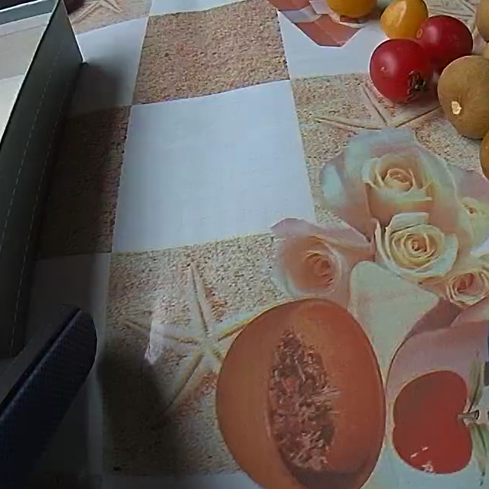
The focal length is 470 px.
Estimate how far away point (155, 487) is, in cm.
9.3
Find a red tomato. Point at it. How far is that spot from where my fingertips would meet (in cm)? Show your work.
Where the fingertips would meet: pixel (289, 297), depth ≈ 13.1 cm
Red tomato: pixel (401, 70), depth ≈ 15.4 cm
Forward = object depth - fingertip depth = 15.4 - 13.1 = 2.3 cm
Right of the fingertips ≈ 3.8 cm
Down from the fingertips ≈ -7.0 cm
Distance = √(forward² + right² + down²) = √(2.3² + 3.8² + (-7.0)²) = 8.3 cm
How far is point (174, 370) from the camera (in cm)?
11.3
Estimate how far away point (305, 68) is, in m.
0.183
